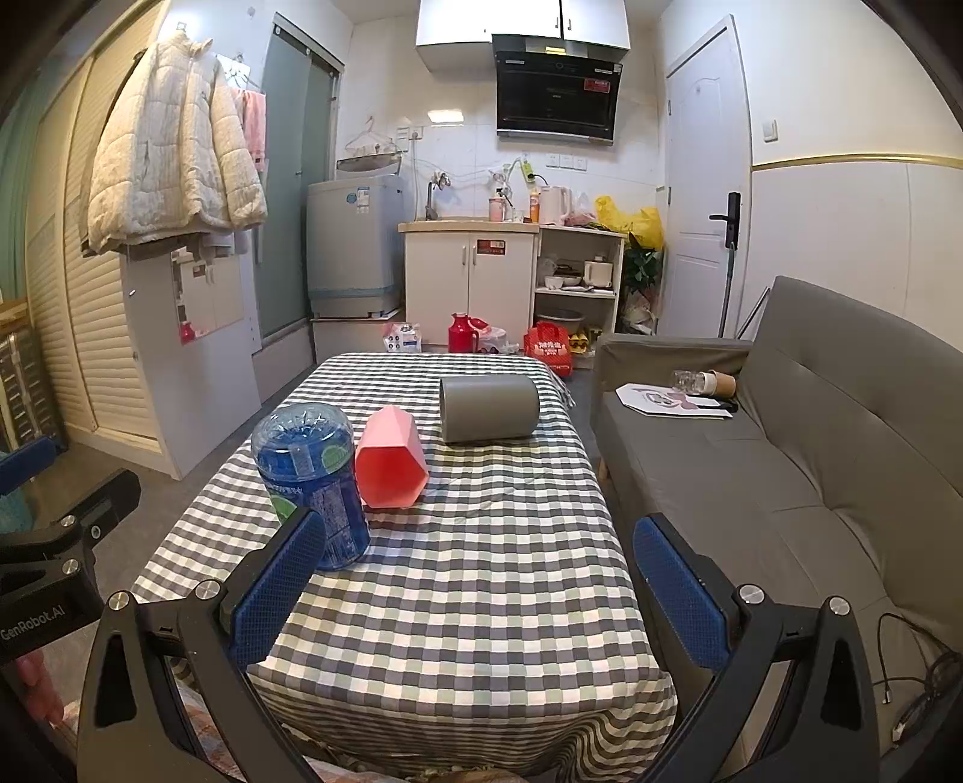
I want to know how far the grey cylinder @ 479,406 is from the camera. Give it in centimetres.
37.3 cm
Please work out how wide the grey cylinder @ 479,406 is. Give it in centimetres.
6.7 cm
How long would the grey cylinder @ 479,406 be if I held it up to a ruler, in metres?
0.103 m
